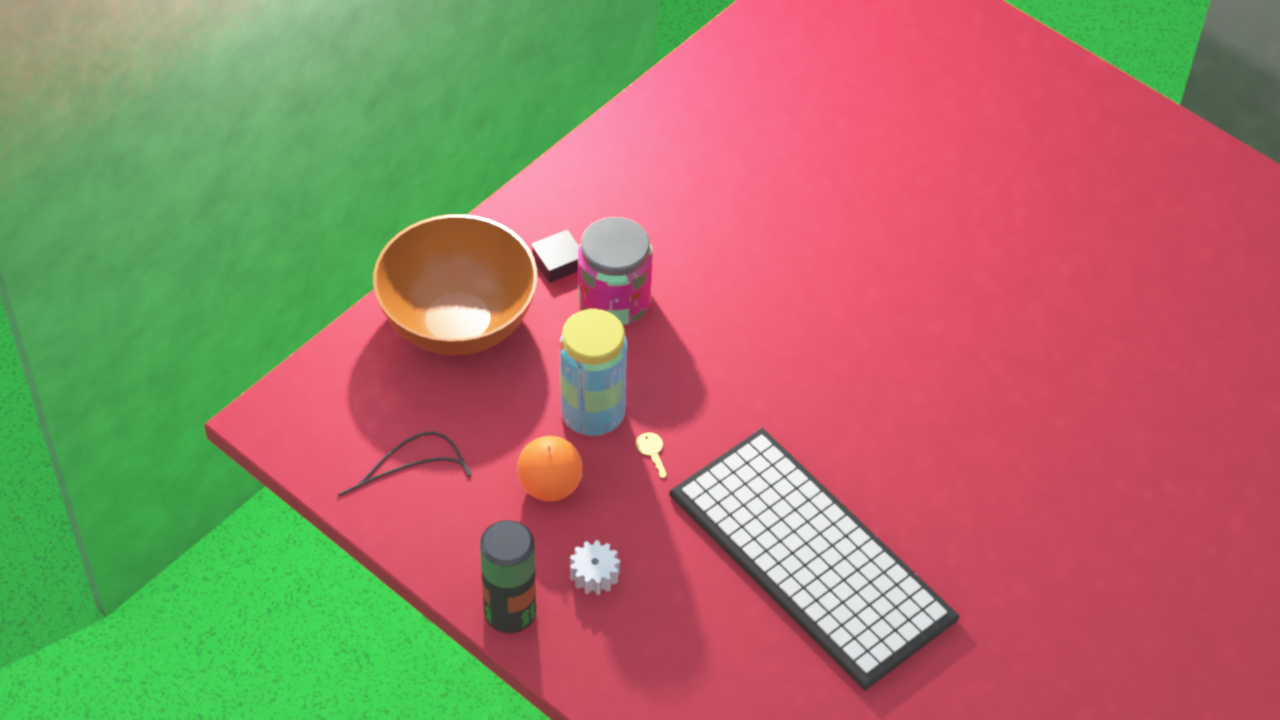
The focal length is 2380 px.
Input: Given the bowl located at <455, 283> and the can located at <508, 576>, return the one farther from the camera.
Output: bowl
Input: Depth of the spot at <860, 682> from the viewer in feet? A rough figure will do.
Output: 8
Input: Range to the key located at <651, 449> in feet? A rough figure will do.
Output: 8
